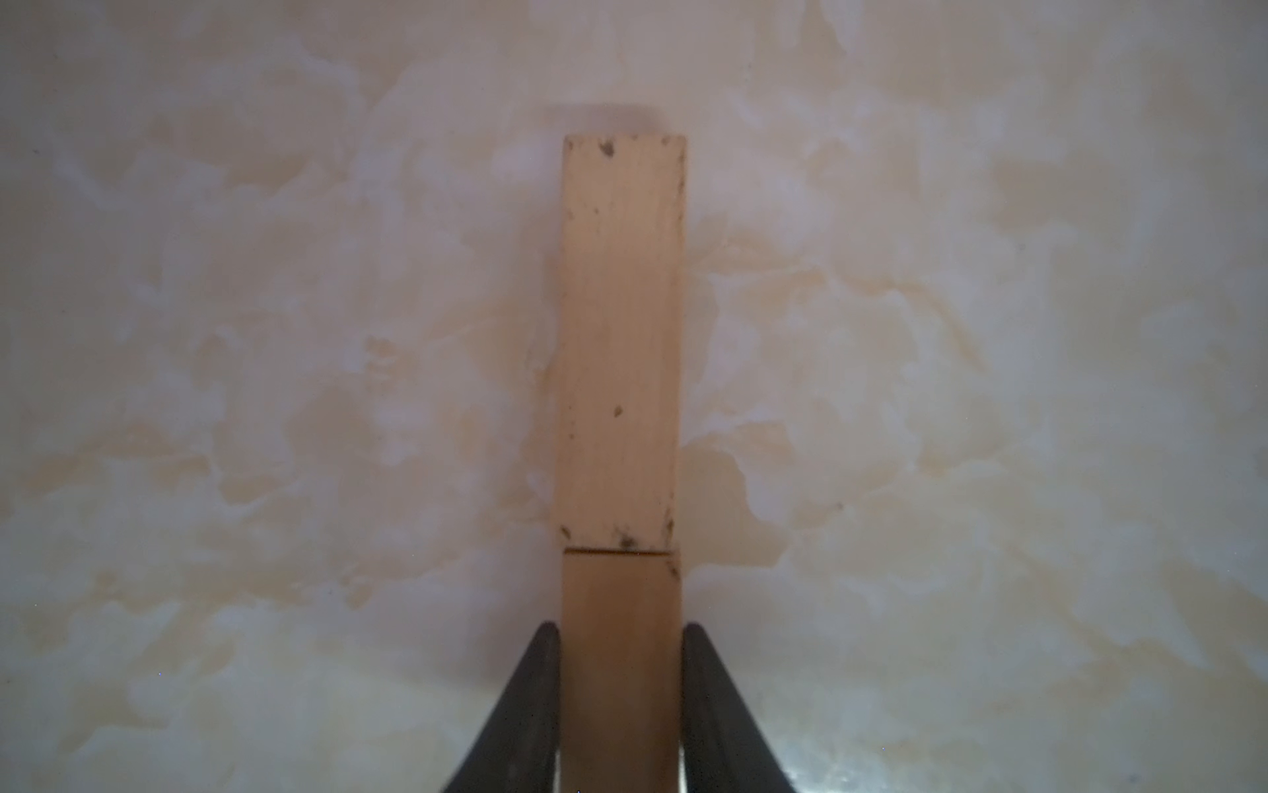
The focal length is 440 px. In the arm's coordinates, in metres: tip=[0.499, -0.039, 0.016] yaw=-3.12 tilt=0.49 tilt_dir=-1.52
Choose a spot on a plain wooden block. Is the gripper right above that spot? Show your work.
Plain wooden block: pixel (621, 653)
Where the gripper would land: (621, 644)
Error right in the picture ≈ 0.000 m
Error up in the picture ≈ 0.007 m (as if seen from straight overhead; perspective puts the point's pixel below the landing spot)
Picture right, in the arm's axes = (cos(yaw), sin(yaw)) = (cos(-3.12), sin(-3.12)) = (-1.000, -0.022)
Picture up, in the arm's axes = (-sin(yaw), cos(yaw)) = (0.022, -1.000)
Move = error right × picture right + error up × picture up = 0.000 × (-1.000, -0.022) + 0.007 × (0.022, -1.000) = (0.000, -0.007) m
Target = tip + move = (0.499, -0.039) + (0.000, -0.007) = (0.499, -0.046) m
Length of the move = √(0.000² + (-0.007)²) = 0.007 m
Lined up (within 0.02 m)? 0.007 < 0.02, so yes
